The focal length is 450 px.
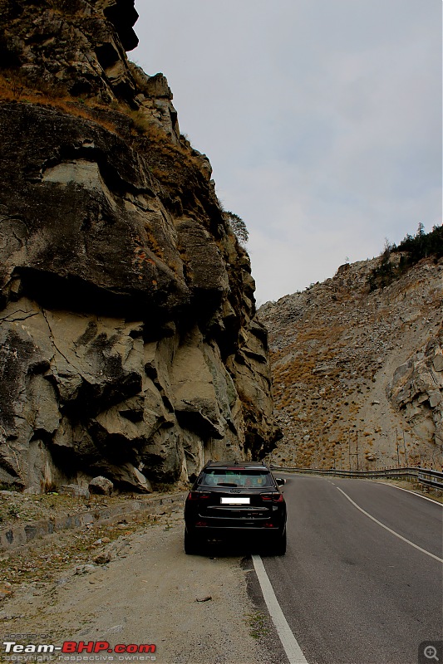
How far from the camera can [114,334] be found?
45.8 ft

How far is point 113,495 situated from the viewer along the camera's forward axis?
505 inches

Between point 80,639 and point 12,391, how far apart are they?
8169mm

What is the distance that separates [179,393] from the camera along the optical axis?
1788 cm

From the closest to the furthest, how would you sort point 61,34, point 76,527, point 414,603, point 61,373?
point 414,603
point 76,527
point 61,373
point 61,34

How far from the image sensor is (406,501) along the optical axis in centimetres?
1759

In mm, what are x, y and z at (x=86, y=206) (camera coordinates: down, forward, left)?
(-3808, 13594, 4097)

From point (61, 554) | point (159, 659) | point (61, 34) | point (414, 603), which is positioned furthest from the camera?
point (61, 34)

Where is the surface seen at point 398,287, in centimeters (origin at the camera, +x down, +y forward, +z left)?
(-755, 7631, -3006)

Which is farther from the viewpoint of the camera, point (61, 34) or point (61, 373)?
point (61, 34)

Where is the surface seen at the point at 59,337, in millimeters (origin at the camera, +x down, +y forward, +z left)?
(155, 12883, 4645)

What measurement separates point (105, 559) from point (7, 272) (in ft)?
27.4

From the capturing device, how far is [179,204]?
20812 millimetres

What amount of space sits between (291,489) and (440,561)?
54.2 feet

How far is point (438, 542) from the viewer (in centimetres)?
944

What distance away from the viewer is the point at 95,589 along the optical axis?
5453mm

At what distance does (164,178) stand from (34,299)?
1050 cm

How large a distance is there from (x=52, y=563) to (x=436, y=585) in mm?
5369

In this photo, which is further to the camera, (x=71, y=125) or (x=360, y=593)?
(x=71, y=125)

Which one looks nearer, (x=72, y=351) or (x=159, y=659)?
(x=159, y=659)

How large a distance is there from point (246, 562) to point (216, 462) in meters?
1.97

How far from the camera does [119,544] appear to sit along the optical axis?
7906 millimetres

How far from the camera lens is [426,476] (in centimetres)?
2384
